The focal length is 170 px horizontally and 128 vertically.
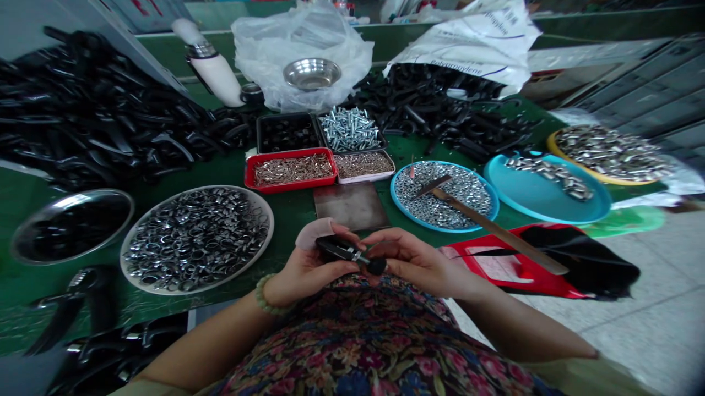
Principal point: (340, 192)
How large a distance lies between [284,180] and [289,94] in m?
0.408

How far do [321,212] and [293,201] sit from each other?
0.282ft

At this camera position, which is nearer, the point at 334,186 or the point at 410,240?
the point at 410,240

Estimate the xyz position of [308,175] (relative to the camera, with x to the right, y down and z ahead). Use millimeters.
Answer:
(-76, -55, 406)

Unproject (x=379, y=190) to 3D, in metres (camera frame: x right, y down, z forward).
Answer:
(0.101, -0.008, 0.434)

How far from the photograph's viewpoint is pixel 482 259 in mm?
1135

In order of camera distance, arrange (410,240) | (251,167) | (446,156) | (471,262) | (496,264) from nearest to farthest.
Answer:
(410,240), (251,167), (446,156), (471,262), (496,264)

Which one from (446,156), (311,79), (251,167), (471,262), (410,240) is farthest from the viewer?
(471,262)

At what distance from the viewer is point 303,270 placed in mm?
184

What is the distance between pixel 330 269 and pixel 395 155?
1.431 ft

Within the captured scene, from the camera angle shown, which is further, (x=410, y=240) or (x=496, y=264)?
(x=496, y=264)

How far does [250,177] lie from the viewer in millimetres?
376

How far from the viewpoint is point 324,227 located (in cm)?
17.9

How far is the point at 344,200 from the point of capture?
0.397 meters

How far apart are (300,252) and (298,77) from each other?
742 millimetres

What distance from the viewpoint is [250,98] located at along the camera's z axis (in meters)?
0.613

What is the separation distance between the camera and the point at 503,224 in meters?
0.399

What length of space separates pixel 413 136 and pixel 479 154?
7.91 inches

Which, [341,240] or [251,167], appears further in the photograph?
[251,167]

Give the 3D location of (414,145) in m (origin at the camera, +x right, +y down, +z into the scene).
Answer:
(0.233, -0.196, 0.533)

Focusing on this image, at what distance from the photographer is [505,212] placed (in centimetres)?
40.1

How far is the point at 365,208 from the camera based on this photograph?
38.6 cm

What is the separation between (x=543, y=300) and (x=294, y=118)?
1.889m
